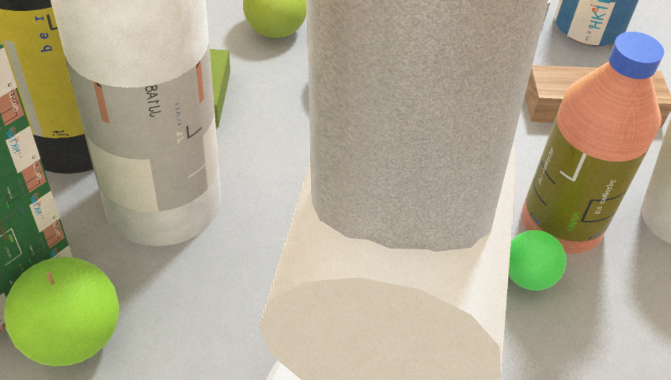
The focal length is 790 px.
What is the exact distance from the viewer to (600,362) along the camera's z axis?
540 mm

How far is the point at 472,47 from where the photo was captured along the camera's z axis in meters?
0.218

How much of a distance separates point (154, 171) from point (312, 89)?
275 mm

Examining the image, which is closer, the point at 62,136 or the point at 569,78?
the point at 62,136

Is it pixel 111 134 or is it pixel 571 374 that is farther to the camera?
pixel 571 374

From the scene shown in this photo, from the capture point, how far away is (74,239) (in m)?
0.580

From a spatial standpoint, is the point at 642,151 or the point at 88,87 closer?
the point at 88,87

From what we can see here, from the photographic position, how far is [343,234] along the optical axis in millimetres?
295

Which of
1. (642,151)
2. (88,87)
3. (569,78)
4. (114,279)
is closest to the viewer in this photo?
(88,87)

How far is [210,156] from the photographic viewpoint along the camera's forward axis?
550mm

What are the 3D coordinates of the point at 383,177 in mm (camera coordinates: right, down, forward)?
(16, -4, 260)

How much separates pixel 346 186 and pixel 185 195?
29.6 centimetres

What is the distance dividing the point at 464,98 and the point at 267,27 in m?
0.506

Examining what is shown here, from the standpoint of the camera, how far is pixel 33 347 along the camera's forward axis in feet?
1.563

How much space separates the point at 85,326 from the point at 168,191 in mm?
108

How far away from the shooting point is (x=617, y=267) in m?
0.593

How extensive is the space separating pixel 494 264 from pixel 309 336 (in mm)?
78

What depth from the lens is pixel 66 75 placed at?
0.550m

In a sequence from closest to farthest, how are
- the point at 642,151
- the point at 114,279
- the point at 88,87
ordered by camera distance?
the point at 88,87
the point at 642,151
the point at 114,279

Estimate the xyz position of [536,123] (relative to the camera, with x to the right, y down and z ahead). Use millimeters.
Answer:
(174, -58, 689)

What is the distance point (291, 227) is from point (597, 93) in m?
0.269

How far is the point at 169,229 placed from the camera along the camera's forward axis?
569 millimetres

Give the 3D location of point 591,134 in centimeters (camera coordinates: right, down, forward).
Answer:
(16.5, -3.5, 51.2)
